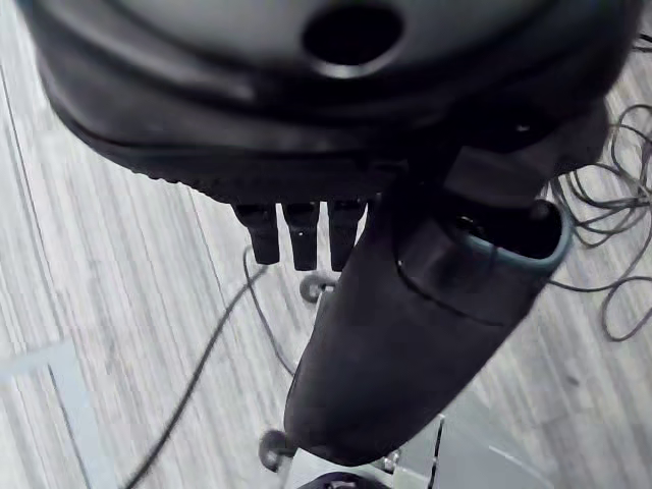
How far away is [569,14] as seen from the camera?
0.05m

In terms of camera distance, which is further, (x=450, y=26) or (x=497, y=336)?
(x=497, y=336)

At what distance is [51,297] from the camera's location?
2.072 feet

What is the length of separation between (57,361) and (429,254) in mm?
853

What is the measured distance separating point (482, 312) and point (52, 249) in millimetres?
837

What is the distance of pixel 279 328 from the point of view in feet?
2.17

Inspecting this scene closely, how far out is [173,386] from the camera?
647mm

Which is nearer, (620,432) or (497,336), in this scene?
(497,336)

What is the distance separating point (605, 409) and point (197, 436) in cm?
91.5

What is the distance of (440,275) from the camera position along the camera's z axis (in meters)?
0.08

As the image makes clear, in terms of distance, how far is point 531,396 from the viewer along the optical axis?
2.272ft

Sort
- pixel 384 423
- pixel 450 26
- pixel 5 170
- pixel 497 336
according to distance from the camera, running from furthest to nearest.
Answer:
pixel 5 170 > pixel 384 423 > pixel 497 336 > pixel 450 26

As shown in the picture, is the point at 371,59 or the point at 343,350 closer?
the point at 371,59

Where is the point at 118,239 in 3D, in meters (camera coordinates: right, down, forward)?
(-0.462, -0.036, 0.639)

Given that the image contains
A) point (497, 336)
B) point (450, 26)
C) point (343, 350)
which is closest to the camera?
point (450, 26)

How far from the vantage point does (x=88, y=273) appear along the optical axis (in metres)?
0.64

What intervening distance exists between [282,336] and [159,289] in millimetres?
276

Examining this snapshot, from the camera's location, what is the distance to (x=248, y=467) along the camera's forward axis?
25.78 inches

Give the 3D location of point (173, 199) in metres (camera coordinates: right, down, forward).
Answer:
(-0.352, -0.122, 0.646)

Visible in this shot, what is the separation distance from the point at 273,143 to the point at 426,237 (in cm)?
4.0

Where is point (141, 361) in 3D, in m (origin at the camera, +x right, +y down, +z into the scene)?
(-0.418, 0.217, 0.643)

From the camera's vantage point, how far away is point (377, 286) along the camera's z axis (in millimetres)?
104

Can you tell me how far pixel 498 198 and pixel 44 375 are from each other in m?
0.90
